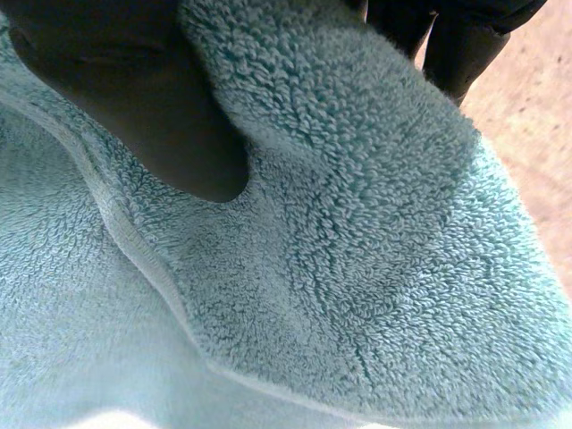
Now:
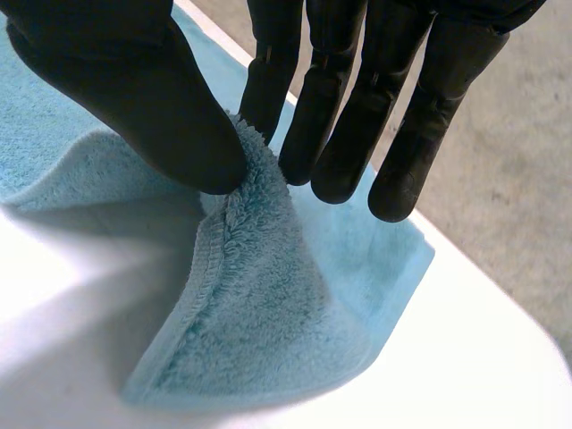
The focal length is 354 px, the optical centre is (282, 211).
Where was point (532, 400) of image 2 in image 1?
out of view
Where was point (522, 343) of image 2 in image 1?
out of view
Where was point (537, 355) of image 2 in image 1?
out of view
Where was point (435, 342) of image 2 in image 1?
out of view
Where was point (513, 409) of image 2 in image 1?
out of view
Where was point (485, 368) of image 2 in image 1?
out of view
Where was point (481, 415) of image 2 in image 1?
out of view
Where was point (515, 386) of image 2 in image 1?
out of view
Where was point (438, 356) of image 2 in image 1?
out of view
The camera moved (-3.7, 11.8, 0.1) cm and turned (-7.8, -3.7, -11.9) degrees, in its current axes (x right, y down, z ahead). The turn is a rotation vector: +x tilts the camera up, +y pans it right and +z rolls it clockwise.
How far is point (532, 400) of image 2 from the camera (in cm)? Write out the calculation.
In image 1: out of view, so can't triangulate
Estimated depth ~ 37.0 cm
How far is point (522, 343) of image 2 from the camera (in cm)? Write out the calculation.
In image 1: out of view, so can't triangulate
Estimated depth ~ 48.1 cm
